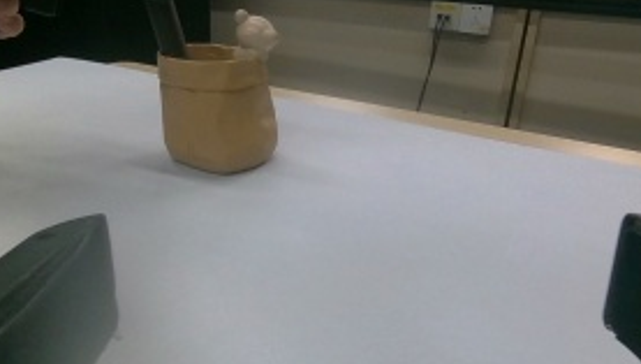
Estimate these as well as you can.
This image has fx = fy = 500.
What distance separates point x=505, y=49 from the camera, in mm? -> 1418
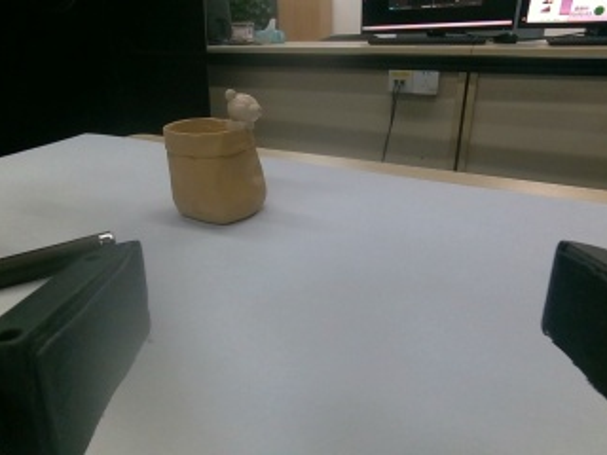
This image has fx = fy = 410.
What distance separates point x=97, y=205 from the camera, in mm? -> 402
